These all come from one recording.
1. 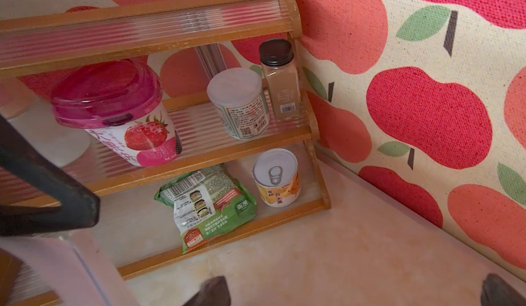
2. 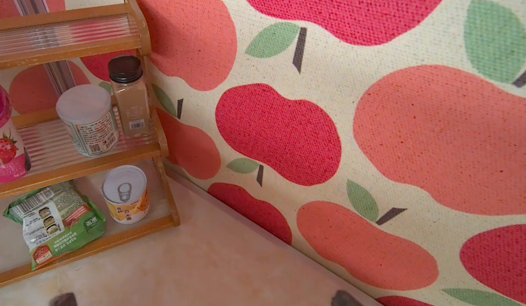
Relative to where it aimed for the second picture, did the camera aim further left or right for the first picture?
left
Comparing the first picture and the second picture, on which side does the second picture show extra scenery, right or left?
right
